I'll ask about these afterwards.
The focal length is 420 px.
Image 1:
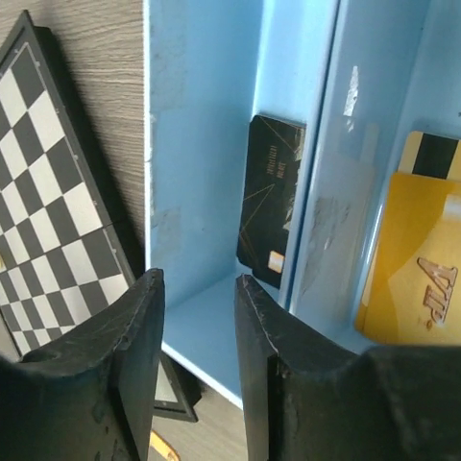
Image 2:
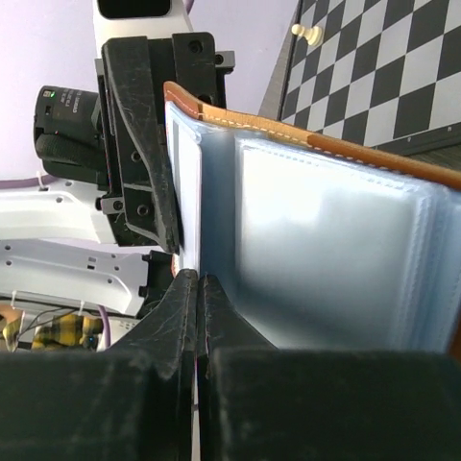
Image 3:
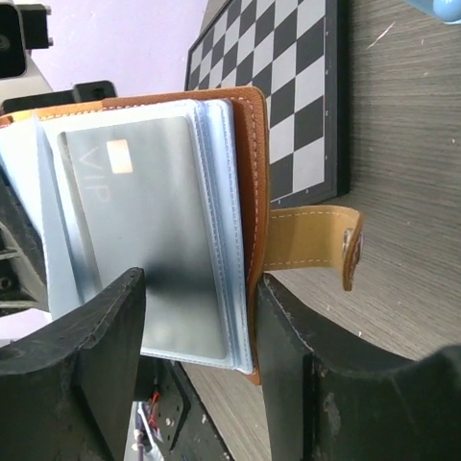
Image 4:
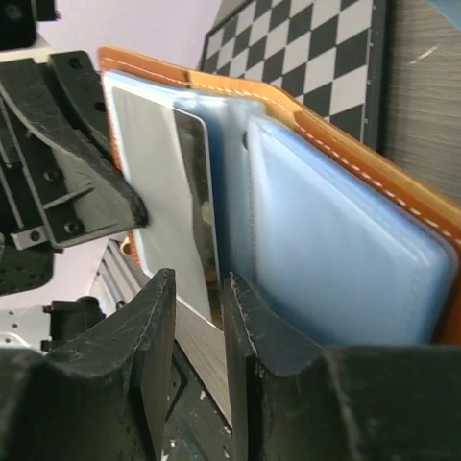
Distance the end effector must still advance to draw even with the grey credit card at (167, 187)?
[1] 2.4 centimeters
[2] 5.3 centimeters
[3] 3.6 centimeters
1
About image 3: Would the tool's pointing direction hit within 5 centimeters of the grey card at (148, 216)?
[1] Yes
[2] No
1
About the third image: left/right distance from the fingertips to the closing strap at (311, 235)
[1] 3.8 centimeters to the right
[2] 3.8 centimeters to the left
1
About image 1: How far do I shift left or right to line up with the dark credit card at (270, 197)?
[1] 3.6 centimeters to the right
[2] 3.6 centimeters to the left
1
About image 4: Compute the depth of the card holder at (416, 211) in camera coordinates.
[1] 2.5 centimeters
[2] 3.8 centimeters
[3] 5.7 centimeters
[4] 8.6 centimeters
4
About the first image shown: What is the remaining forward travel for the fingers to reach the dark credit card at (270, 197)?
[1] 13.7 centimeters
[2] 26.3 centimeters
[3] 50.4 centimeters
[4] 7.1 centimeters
4
